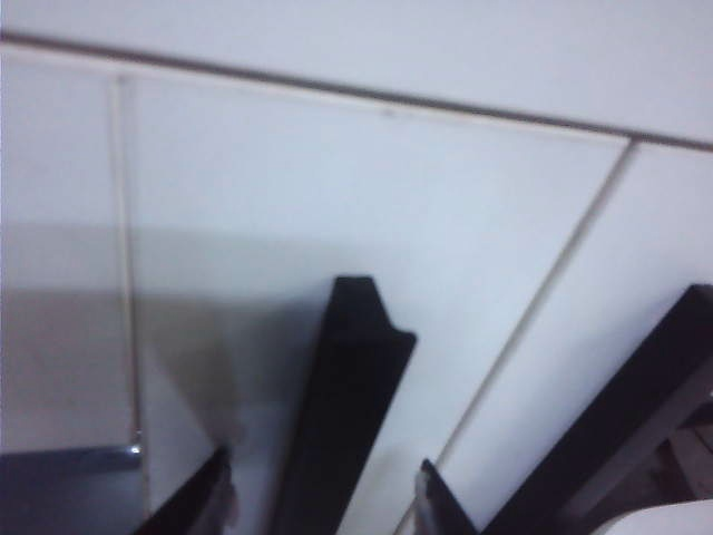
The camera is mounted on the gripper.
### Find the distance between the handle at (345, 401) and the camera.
Approx. 8.0 centimeters.

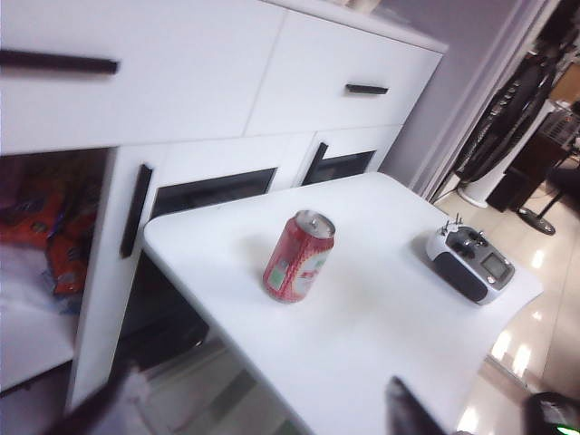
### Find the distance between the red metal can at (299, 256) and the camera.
Approx. 48.8 centimeters.

